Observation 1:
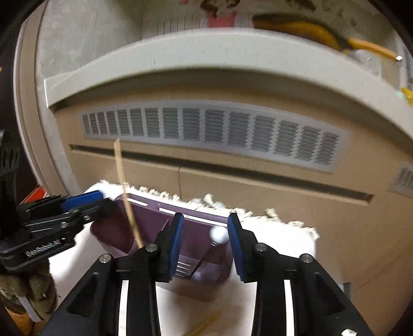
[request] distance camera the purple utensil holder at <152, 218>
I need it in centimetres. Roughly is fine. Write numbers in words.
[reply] Twenty-two centimetres
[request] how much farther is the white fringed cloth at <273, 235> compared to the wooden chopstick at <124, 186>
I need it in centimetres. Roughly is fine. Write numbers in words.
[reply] Five centimetres
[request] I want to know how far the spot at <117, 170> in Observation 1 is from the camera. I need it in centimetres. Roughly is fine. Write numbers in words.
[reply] Thirty-seven centimetres
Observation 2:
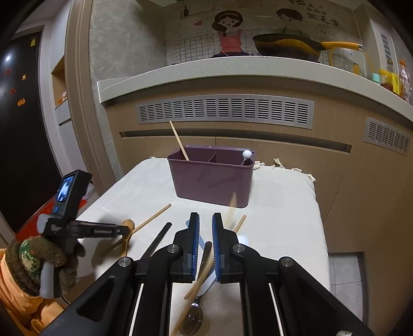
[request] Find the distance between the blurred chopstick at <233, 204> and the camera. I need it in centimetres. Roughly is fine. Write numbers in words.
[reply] Thirty-four centimetres
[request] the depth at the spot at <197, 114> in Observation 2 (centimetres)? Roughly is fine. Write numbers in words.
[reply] Forty-six centimetres
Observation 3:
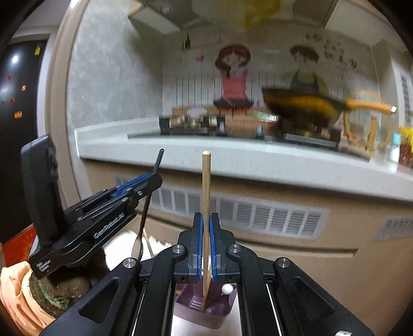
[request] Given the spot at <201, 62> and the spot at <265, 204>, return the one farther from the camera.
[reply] The spot at <201, 62>
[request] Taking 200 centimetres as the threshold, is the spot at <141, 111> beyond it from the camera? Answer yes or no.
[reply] No
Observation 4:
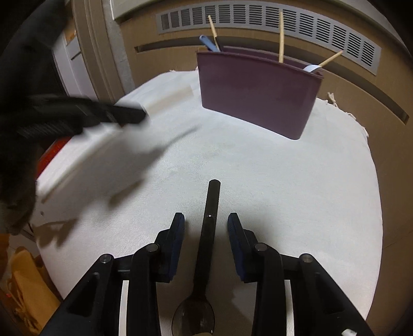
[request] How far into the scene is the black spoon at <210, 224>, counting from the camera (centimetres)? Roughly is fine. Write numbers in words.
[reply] Fourteen centimetres
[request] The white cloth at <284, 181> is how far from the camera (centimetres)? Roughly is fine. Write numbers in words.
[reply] Sixteen centimetres
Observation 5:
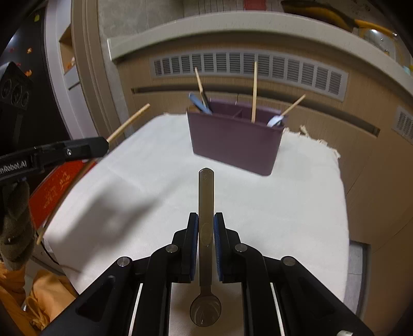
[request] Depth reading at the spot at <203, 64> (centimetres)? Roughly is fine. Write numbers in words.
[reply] Thirty-seven centimetres
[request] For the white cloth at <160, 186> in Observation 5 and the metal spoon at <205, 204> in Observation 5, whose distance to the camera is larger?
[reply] The white cloth
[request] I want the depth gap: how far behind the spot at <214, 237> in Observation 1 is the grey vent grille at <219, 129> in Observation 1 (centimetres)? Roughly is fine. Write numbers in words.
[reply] Six centimetres
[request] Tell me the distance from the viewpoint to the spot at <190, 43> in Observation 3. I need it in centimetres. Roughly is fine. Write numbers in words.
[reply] Seventy-two centimetres
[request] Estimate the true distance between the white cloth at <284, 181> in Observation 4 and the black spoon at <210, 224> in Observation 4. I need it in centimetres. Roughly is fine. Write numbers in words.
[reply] Ten centimetres
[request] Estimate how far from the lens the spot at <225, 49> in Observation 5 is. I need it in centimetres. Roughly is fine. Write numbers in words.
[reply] Thirty-one centimetres
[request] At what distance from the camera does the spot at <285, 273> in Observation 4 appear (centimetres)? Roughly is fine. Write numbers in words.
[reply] Six centimetres
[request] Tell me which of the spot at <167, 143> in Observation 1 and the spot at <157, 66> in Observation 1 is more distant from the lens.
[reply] The spot at <167, 143> in Observation 1
